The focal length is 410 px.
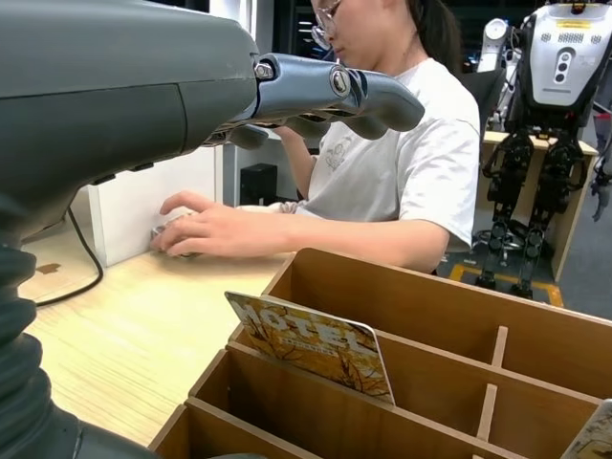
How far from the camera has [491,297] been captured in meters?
0.168

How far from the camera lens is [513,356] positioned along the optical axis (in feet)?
0.558

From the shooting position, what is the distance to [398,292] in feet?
0.617

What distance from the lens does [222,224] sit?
19.33 inches
